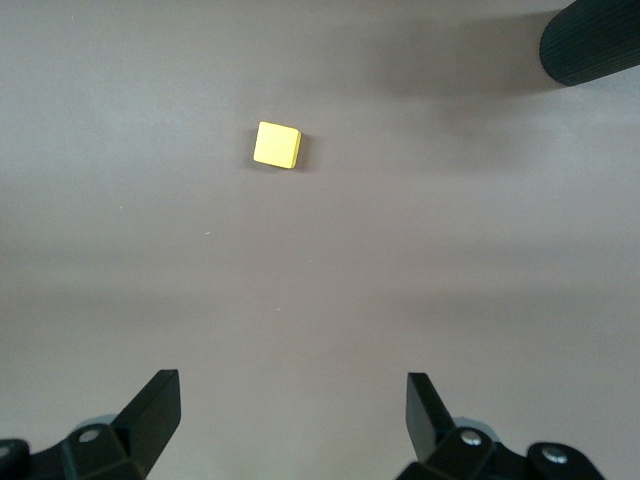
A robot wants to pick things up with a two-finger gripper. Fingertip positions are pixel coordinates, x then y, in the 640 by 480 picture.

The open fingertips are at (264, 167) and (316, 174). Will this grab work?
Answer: No

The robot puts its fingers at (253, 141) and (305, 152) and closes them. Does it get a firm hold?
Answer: Yes

